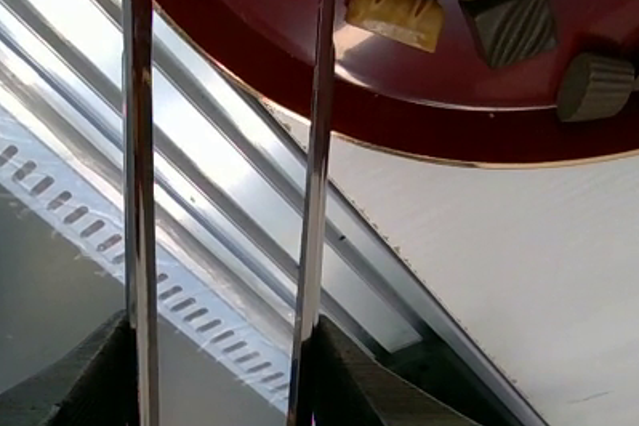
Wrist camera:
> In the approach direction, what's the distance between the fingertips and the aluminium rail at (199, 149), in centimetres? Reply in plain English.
The aluminium rail at (199, 149) lies ahead of the gripper tips, along the gripper axis, by 13.1cm.
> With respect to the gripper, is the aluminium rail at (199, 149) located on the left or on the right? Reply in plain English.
To reach the aluminium rail at (199, 149), the hand has to go left.
